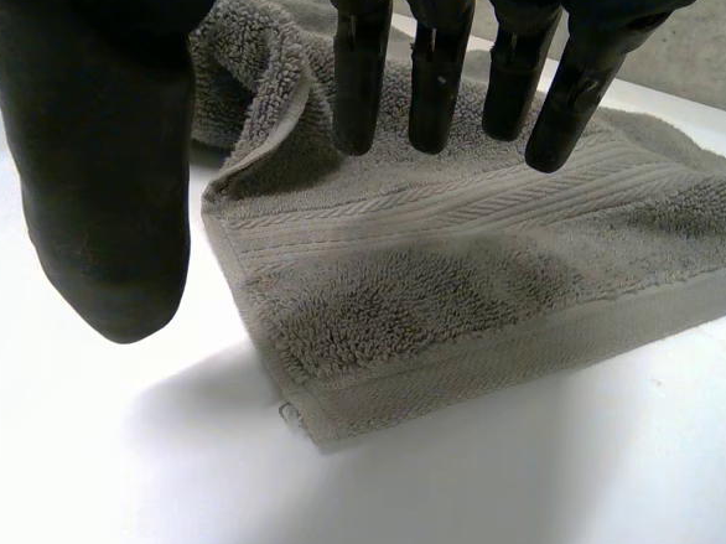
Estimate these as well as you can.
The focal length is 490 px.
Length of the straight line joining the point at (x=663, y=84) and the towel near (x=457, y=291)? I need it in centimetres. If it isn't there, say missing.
62.8 centimetres.
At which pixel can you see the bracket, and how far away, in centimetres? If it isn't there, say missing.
missing
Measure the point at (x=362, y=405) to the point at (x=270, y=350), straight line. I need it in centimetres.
3.0 centimetres.
